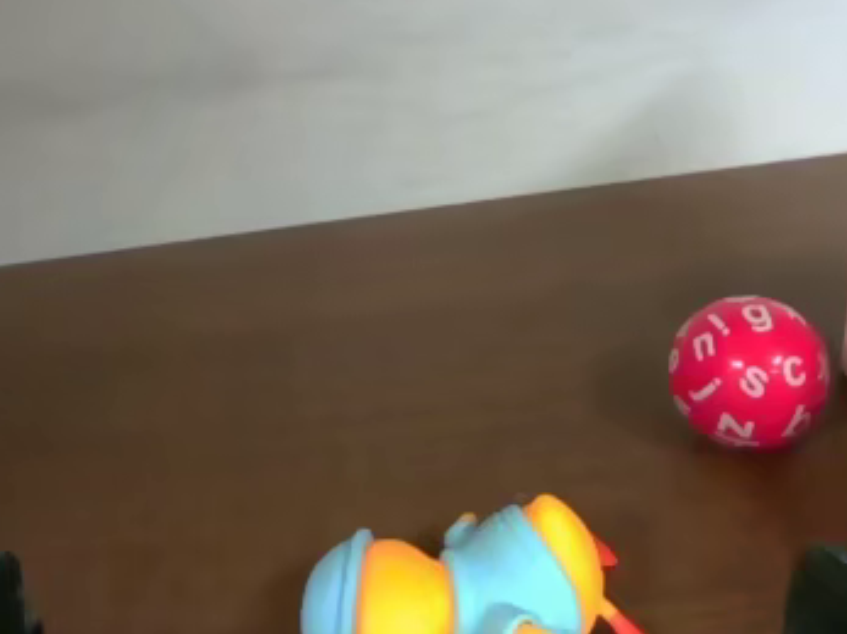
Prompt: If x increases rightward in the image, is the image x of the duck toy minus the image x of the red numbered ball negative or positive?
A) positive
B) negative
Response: B)

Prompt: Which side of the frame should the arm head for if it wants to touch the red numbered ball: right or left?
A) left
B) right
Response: B)

